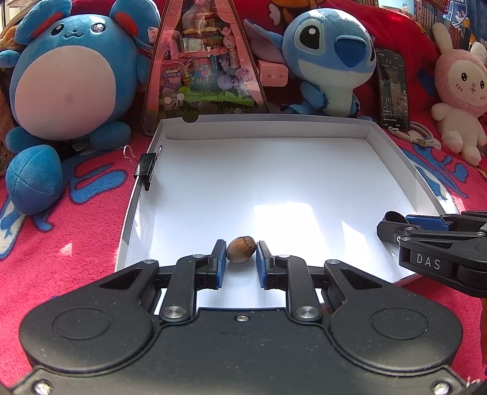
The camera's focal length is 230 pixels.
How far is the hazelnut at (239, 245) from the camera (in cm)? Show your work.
Physical span: about 1.7 cm
Edges: (235, 238), (246, 259)
Span in pixels = sqrt((246 - 235)^2 + (259 - 238)^2) = 24 px
Depth = focal length * physical span / span in pixels = 230 * 1.7 / 24 = 16.3 cm
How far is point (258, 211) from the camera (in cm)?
20.5
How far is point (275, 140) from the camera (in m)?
0.286
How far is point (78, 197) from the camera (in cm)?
20.4
